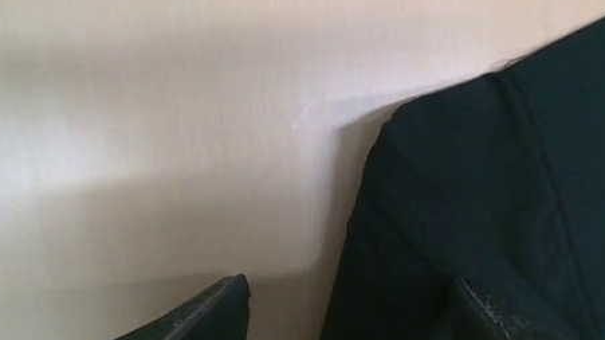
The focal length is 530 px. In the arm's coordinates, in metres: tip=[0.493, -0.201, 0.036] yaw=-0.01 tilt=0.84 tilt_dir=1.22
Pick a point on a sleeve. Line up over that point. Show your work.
Sleeve: at (526, 208)
Where the gripper would land: (336, 279)
Error right in the picture ≈ 0.068 m
Error up in the picture ≈ 0.019 m
Picture right, in the arm's axes = (cos(yaw), sin(yaw)) = (cos(-0.01), sin(-0.01)) = (1.000, -0.010)
Picture up, in the arm's axes = (-sin(yaw), cos(yaw)) = (0.010, 1.000)
Move = error right · picture right + error up · picture up = 0.068 · (1.000, -0.010) + 0.019 · (0.010, 1.000) = (0.068, 0.018) m
Goal = tip + move = (0.493, -0.201) + (0.068, 0.018) = (0.561, -0.183) m
Length of the move = √(0.068² + 0.018²) = 0.070 m
Already lined up (within 0.02 m)? 0.070 ≥ 0.02, so no
